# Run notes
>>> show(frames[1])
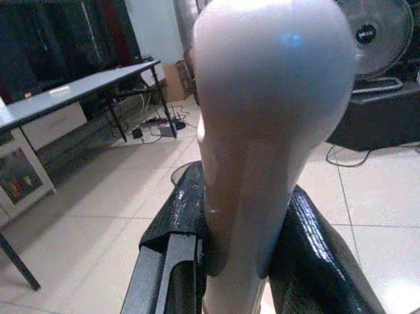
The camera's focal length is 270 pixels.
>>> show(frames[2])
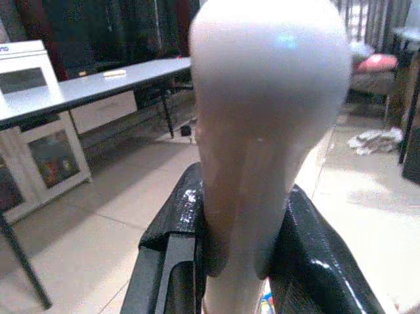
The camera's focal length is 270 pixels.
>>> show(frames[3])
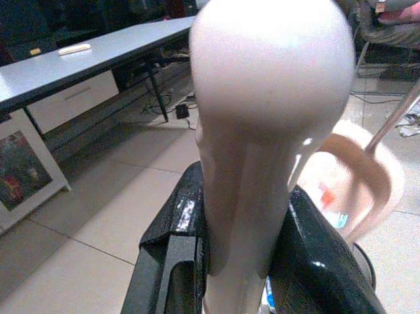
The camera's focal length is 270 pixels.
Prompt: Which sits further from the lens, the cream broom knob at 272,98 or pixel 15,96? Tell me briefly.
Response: Pixel 15,96 is the more distant one.

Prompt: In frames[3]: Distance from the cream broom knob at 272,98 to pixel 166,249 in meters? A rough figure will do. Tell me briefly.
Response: Best guess: 0.04 m.

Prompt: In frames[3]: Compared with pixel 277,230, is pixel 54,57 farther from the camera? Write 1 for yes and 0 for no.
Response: 1

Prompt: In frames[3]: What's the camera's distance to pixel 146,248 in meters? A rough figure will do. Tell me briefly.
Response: I'd estimate 0.07 m.

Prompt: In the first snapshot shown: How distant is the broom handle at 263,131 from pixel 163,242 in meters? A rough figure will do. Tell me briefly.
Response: roughly 0.03 m

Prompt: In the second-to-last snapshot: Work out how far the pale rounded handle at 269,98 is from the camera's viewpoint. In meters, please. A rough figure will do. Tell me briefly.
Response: 0.06 m from the camera.

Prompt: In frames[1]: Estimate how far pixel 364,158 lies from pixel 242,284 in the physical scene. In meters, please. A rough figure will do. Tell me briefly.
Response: Straight line: 1.52 m.

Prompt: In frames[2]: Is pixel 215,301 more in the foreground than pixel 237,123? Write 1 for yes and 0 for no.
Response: 0

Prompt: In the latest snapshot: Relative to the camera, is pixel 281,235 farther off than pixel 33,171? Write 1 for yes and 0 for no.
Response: 0

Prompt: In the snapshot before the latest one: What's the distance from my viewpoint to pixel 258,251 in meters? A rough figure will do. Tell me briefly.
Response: That's 0.07 m.

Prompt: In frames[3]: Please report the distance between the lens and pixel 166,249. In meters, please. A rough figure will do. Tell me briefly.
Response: Somewhere near 0.06 m.

